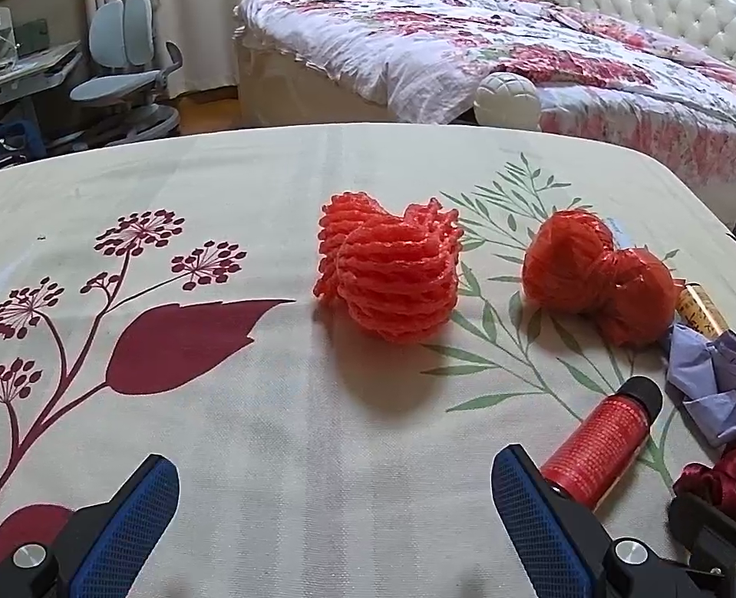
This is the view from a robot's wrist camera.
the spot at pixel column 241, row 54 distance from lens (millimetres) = 1871
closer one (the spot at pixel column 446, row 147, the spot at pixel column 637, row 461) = spot at pixel column 637, row 461
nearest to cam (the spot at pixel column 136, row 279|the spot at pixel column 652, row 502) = spot at pixel column 652, row 502
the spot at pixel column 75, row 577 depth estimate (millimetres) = 59
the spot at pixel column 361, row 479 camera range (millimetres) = 143
